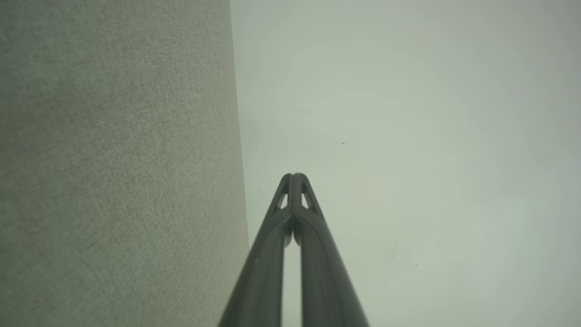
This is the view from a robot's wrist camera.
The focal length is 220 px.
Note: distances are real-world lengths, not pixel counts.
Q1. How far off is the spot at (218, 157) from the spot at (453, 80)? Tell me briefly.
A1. ~54 centimeters

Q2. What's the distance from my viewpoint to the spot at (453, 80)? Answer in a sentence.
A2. The depth is 49 centimeters.

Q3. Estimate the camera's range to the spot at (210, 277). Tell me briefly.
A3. Close to 26 centimeters.

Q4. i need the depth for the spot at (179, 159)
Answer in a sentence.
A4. The spot at (179, 159) sits about 18 centimeters away.

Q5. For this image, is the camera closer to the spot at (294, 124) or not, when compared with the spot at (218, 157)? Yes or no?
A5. No

